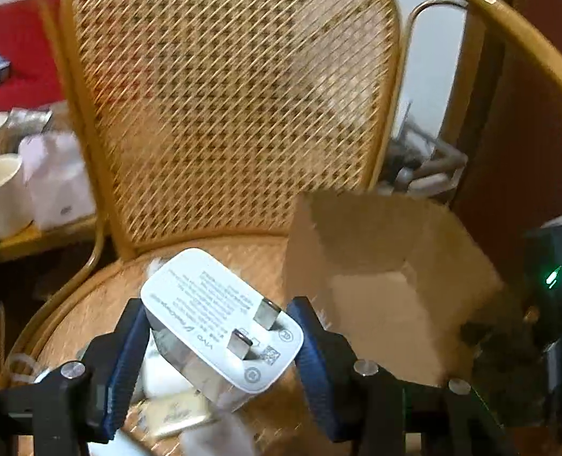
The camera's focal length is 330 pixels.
Check whether the distance from the camera to the spot at pixel column 112, row 229 exceeds 40 centimetres. Write 1 for yes and 0 for no. 0
How far does the spot at pixel column 298, row 330 lie from the point of view of this shot? No need to be exact. Don't use digits. Ten centimetres
How far off is the spot at pixel column 13, row 16 from whoever took this picture? No need to be exact. Don't use digits. One hundred two centimetres
